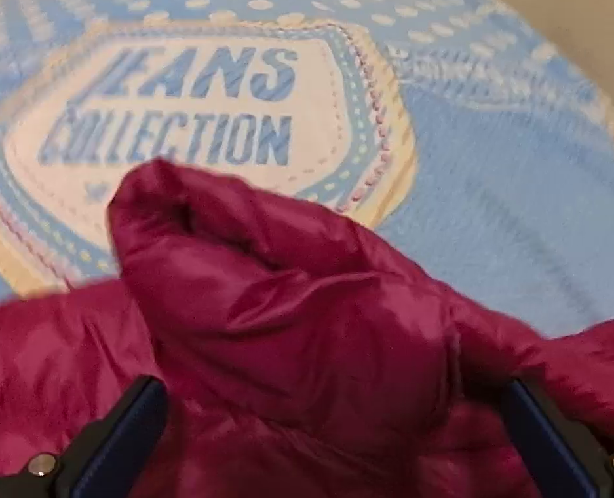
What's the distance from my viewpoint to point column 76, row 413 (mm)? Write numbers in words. one hundred six millimetres
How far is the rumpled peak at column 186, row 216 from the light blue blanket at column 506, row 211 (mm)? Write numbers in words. one hundred eighty-five millimetres
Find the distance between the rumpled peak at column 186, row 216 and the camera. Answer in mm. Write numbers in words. one hundred thirty-five millimetres
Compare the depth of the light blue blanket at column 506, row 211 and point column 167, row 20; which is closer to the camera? the light blue blanket at column 506, row 211
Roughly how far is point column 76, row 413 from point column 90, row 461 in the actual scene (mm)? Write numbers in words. fifty millimetres
